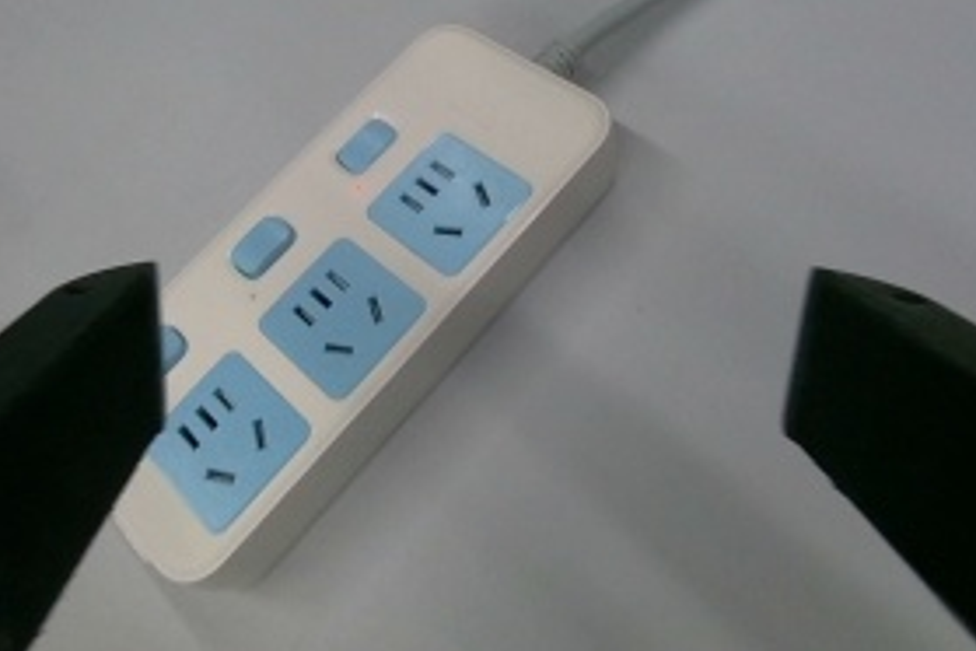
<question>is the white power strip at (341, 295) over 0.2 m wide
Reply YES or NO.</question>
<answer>NO</answer>
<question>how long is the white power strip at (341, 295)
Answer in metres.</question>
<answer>0.166</answer>
